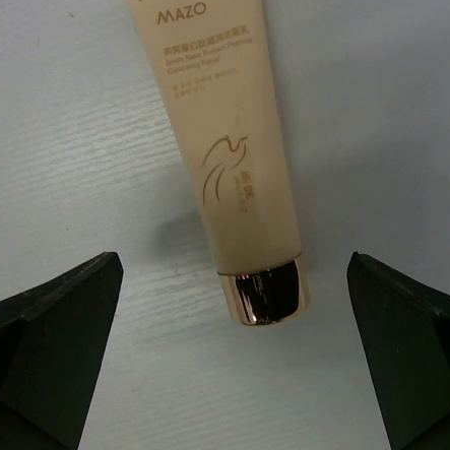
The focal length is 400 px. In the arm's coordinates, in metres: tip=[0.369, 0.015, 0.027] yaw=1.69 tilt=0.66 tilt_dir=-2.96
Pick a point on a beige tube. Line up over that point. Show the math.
Beige tube: at (220, 156)
Spot straight below the gripper: (232, 260)
Offset right in the image ≈ -0.003 m
Offset up in the image ≈ 0.039 m
Image right, in the arm's axes = (cos(yaw), sin(yaw)) = (cos(1.69), sin(1.69)) = (-0.119, 0.993)
Image up, in the arm's axes = (-sin(yaw), cos(yaw)) = (-0.993, -0.119)
Move = offset right × image right + offset up × image up = -0.003 × (-0.119, 0.993) + 0.039 × (-0.993, -0.119) = (-0.038, -0.008) m
Goal = tip + move = (0.369, 0.015) + (-0.038, -0.008) = (0.331, 0.007) m
Length of the move = √((-0.038)² + (-0.008)²) = 0.039 m
Lined up to begin with (within 0.02 m)? 0.039 ≥ 0.02, so no
